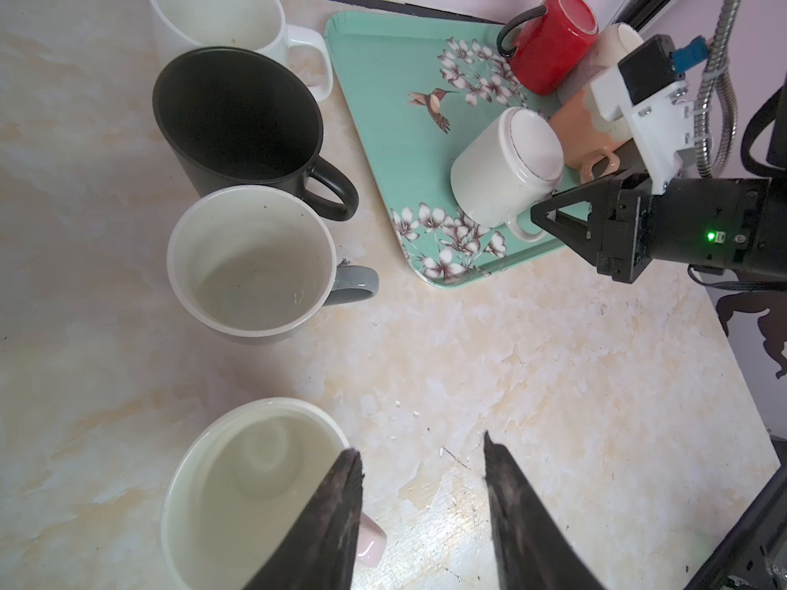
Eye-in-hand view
Suppose the picture is mirrored top-to-bottom. Is the black mug at column 239, row 112 then to the right or left of the pink handle?
A) left
B) right
A) left

Claim one: the pink handle sits left of the white mug at column 219, row 26. Claim two: the pink handle sits right of the white mug at column 219, row 26. Which claim is false, the first claim or the second claim?
A) the second claim
B) the first claim
B) the first claim

